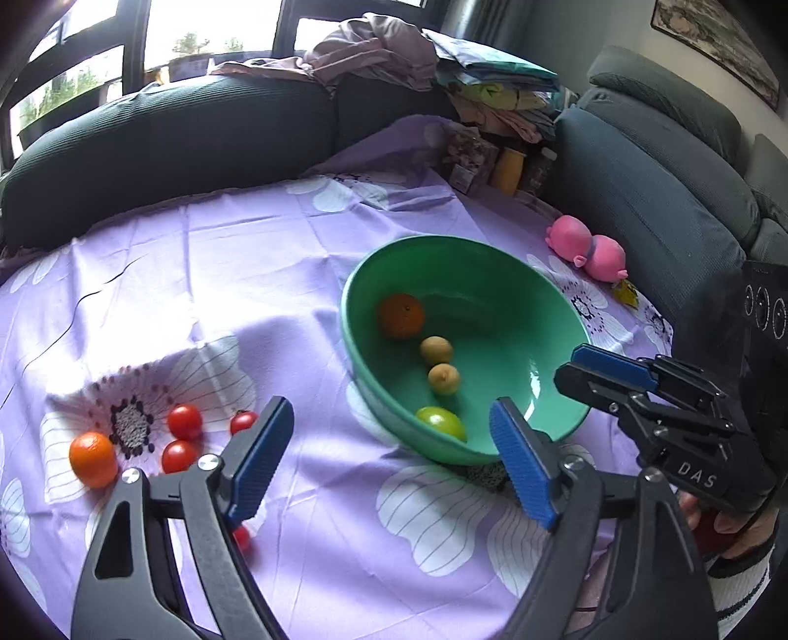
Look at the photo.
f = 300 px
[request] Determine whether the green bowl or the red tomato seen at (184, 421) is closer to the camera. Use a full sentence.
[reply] Between the green bowl and the red tomato seen at (184, 421), the lens is nearest to the red tomato.
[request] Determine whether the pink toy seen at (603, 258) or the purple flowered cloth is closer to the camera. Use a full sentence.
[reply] Between the pink toy seen at (603, 258) and the purple flowered cloth, the lens is nearest to the purple flowered cloth.
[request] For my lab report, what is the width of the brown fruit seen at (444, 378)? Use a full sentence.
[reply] The physical width of the brown fruit seen at (444, 378) comes out to 1.1 in.
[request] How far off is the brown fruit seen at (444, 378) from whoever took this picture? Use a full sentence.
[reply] Relative to the camera, the brown fruit seen at (444, 378) sits at a depth of 9.4 in.
